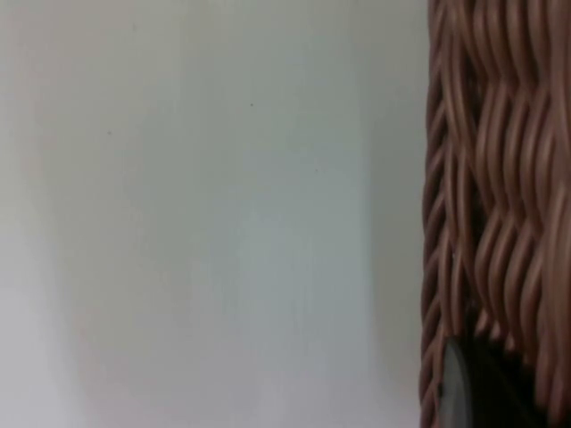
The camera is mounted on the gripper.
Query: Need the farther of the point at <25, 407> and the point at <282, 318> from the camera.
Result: point at <282, 318>
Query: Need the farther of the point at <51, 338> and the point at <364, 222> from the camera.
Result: point at <364, 222>
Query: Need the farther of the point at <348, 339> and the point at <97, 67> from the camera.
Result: point at <348, 339>
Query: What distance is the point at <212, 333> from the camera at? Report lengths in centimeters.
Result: 25.3
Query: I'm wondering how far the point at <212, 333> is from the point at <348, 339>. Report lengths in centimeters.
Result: 7.4
